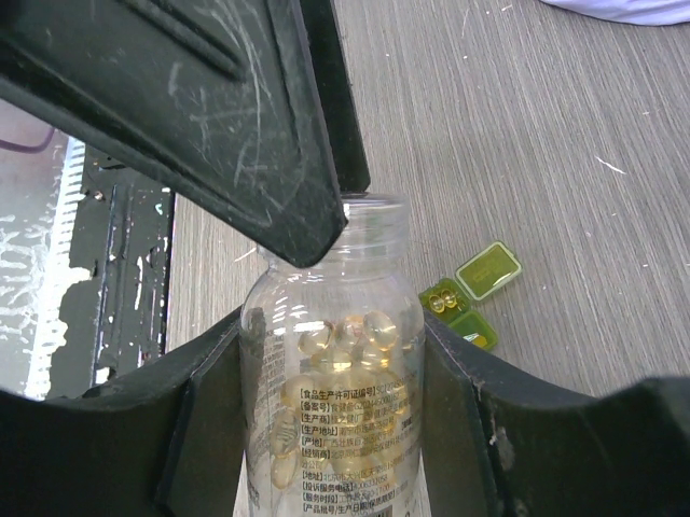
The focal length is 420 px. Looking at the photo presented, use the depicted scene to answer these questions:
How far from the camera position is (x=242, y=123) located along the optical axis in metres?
0.07

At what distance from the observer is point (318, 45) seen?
0.12m

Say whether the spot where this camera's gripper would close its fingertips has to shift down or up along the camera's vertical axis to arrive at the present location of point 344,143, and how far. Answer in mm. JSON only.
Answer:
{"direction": "up", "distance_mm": 54}

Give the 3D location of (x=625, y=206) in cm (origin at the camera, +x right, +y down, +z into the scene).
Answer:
(21.4, -4.3, 31.3)

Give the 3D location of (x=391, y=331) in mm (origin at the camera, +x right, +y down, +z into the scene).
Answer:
(13, 16, 101)

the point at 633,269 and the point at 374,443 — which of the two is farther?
the point at 633,269

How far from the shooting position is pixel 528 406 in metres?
0.06

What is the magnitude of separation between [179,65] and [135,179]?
390 millimetres

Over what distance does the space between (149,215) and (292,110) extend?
0.37 m

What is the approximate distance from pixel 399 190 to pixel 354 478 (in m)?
0.28

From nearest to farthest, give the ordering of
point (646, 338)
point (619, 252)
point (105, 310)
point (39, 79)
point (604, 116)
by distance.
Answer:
point (39, 79), point (646, 338), point (619, 252), point (604, 116), point (105, 310)

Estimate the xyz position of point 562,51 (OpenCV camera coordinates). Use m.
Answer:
(0.196, -0.187, 0.368)

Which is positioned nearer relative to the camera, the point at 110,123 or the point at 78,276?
the point at 110,123

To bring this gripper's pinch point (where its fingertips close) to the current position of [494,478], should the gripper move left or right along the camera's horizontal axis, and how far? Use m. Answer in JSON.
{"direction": "right", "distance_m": 0.026}

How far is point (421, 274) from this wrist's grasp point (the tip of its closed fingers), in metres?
0.19

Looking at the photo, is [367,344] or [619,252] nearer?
[367,344]

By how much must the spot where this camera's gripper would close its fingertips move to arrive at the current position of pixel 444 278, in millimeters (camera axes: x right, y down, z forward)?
(78, -7, 157)

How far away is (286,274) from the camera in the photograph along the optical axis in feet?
0.34

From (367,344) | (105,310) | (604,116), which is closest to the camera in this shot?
(367,344)

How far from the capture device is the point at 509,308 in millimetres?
307

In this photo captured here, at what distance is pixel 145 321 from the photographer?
364mm

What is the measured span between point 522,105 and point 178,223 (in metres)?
0.32

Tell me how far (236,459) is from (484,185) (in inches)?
11.54

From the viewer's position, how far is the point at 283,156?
0.246ft

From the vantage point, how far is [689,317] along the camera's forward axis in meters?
0.28

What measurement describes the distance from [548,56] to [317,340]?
0.39 metres

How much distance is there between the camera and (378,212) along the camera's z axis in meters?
0.10
